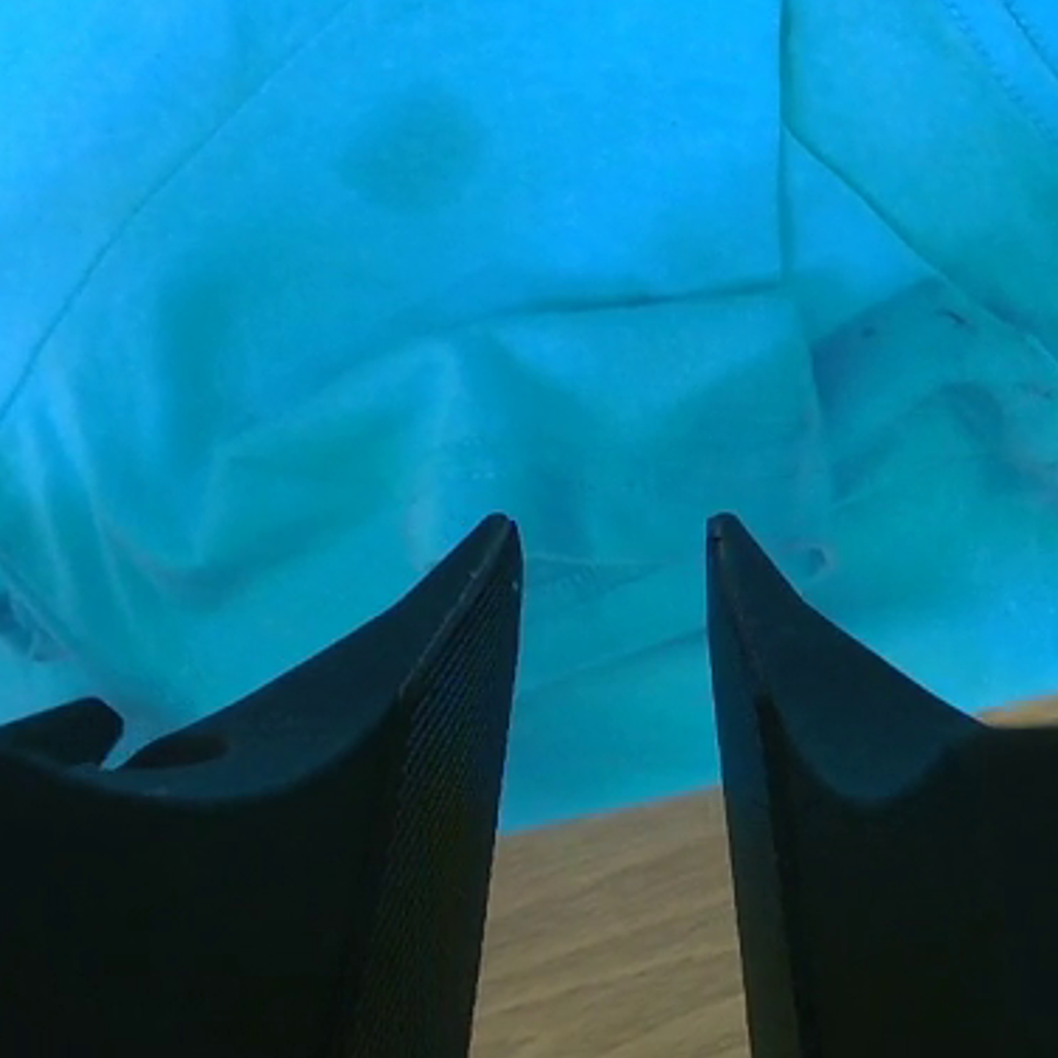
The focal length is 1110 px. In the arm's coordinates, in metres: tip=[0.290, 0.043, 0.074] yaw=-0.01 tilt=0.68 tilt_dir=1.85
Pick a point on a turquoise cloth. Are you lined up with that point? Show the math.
Turquoise cloth: at (367, 136)
Spot straight below the gripper: (664, 467)
Gap right in the image ≈ -0.058 m
Gap up in the image ≈ 0.053 m
Image right, in the arm's axes = (cos(yaw), sin(yaw)) = (cos(-0.01), sin(-0.01)) = (1.000, -0.010)
Image up, in the arm's axes = (-sin(yaw), cos(yaw)) = (0.010, 1.000)
Move = gap right * image right + gap up * image up = -0.058 * (1.000, -0.010) + 0.053 * (0.010, 1.000) = (-0.057, 0.054) m
Target = tip + move = (0.290, 0.043) + (-0.057, 0.054) = (0.233, 0.097) m
Distance to move = sqrt((-0.057)^2 + 0.054^2) = 0.079 m
Lined up (within 0.02 m)? 0.079 >= 0.02, so no
